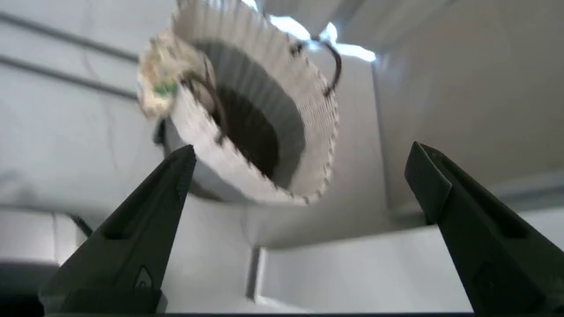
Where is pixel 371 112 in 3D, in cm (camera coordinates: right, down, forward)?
(42.4, -21.1, 131.1)

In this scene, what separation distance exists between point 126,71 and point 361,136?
3.087 feet

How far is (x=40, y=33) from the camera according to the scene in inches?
34.56

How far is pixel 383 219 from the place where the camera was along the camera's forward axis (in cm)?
116.3

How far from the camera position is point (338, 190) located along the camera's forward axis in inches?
43.95

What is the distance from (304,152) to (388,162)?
636mm

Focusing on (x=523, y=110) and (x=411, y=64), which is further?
(x=411, y=64)

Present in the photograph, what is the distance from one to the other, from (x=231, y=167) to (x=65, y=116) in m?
0.616

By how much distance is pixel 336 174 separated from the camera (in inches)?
44.93

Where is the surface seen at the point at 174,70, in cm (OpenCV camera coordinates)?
(-17.0, -14.3, 46.3)

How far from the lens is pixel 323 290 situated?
1.729 feet

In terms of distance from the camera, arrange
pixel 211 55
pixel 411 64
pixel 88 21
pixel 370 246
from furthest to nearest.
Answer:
pixel 411 64
pixel 88 21
pixel 211 55
pixel 370 246

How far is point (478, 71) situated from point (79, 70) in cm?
131.0

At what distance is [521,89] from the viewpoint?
0.837 meters

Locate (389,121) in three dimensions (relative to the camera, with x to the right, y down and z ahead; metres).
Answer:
(0.489, -0.165, 1.268)

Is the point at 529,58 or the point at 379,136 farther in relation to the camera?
the point at 379,136

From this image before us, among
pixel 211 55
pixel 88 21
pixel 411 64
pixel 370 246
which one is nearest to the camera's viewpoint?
pixel 370 246

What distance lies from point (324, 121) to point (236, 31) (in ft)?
1.071

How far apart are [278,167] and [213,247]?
0.321 meters

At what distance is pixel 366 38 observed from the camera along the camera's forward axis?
4.324 ft

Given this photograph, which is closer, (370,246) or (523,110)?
(370,246)

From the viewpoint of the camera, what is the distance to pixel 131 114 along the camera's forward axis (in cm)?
91.0

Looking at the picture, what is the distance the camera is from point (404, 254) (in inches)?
15.30
